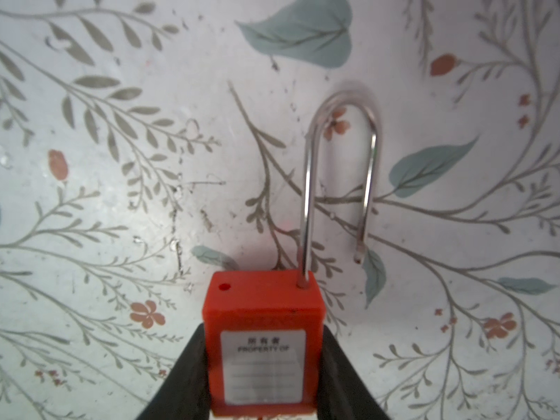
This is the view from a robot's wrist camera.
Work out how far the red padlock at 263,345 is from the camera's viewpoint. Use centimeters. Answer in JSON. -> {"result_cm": 7.4}
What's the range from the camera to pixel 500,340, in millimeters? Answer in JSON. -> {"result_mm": 126}
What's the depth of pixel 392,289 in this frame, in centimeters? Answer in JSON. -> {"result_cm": 10.7}
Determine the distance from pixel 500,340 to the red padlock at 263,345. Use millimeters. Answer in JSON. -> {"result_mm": 126}
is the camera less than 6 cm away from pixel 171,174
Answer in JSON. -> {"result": false}
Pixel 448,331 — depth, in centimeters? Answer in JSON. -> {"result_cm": 12.0}
